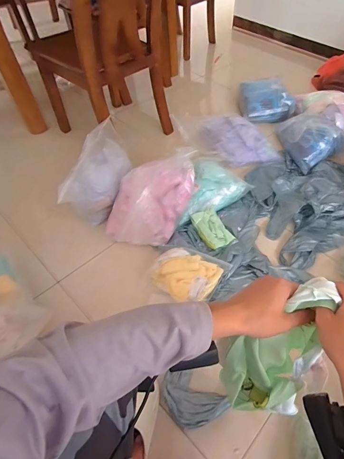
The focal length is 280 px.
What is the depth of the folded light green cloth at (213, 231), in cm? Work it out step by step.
Endpoints: (197, 212), (224, 246)
True span ~ 17.9 cm
Span in the image = sqrt((224 - 197)**2 + (246 - 212)**2) = 43 px
Depth = focal length * true span / span in the image = 280 * 17.9 / 43 = 116.6 cm
